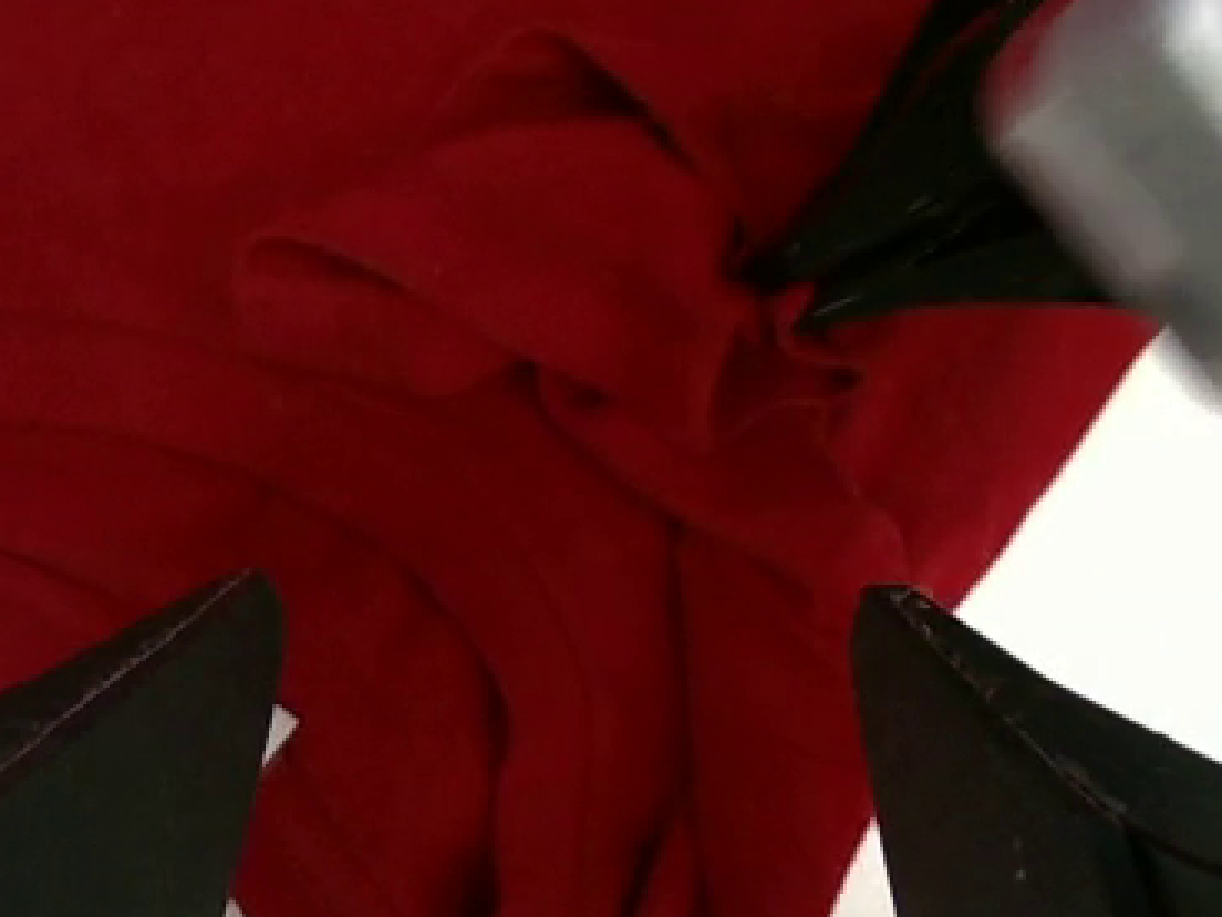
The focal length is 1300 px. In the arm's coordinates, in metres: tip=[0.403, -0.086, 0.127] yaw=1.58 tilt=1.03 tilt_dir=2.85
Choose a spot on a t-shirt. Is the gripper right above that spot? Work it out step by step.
T-shirt: at (187, 111)
Spot straight below the gripper: (356, 590)
Gap right in the picture: about -0.032 m
Gap up in the picture: about 0.083 m
Picture right, in the arm's axes = (cos(yaw), sin(yaw)) = (cos(1.58), sin(1.58)) = (-0.009, 1.000)
Picture up, in the arm's axes = (-sin(yaw), cos(yaw)) = (-1.000, -0.009)
Move = gap right * picture right + gap up * picture up = -0.032 * (-0.009, 1.000) + 0.083 * (-1.000, -0.009) = (-0.083, -0.033) m
New position = tip + move = (0.403, -0.086) + (-0.083, -0.033) = (0.320, -0.119) m
Length of the move = sqrt((-0.083)^2 + (-0.033)^2) = 0.089 m
Lined up (within 0.02 m)? 0.089 >= 0.02, so no
